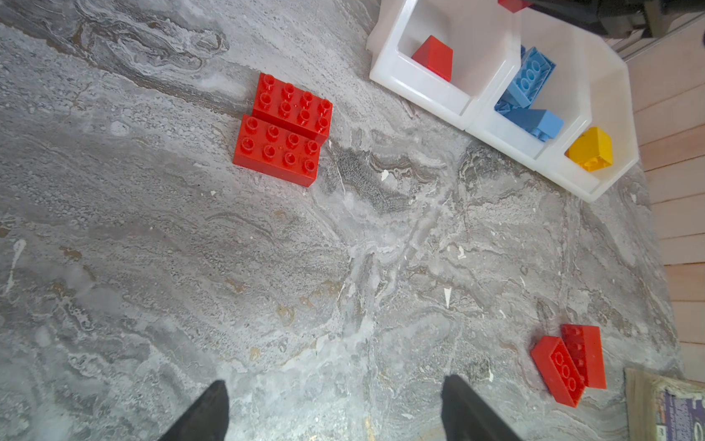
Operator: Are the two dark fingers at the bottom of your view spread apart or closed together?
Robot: The two fingers are spread apart.
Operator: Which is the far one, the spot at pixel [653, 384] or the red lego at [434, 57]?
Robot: the spot at pixel [653, 384]
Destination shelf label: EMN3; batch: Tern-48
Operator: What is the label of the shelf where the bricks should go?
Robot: The destination shelf label is EMN3.
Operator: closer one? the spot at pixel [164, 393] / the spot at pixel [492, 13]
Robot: the spot at pixel [164, 393]
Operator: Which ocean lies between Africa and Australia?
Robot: The Indian Ocean lies between Africa and Australia.
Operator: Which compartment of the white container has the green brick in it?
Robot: There is no green brick in the container; the brick alone in the compartment at the right end is yellow.
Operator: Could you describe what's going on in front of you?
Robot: I'm looking down at a grey marbled surface with pairs of red toy bricks on it. A white divided container near the top holds more toy bricks in separate compartments, and a dark device reaches in from the top right.
